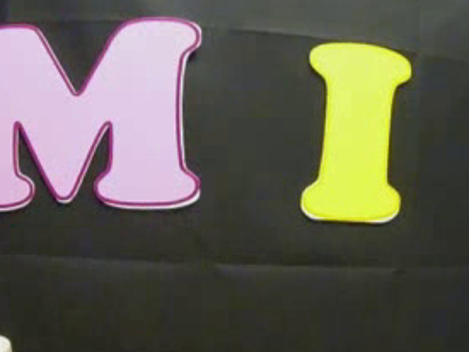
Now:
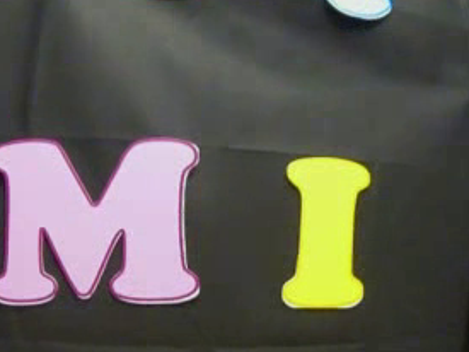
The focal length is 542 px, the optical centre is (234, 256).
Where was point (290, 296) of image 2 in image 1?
[310, 205]
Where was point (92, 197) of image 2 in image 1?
[75, 85]
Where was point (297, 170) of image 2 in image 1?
[322, 56]
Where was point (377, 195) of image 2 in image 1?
[419, 91]
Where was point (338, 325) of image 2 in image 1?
[367, 243]
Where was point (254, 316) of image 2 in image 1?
[266, 228]
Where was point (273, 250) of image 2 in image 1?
[291, 148]
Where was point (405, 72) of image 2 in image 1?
out of view
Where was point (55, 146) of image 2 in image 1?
[34, 31]
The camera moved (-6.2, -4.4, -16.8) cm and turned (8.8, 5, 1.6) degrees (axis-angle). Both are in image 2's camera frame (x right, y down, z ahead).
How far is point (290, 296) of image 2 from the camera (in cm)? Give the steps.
In image 1: (310, 205)
Lens distortion: too large to triangulate
Depth ≈ 103.8 cm
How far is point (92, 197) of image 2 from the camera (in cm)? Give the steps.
In image 1: (75, 85)
Lens distortion: too large to triangulate
Depth ≈ 95.8 cm
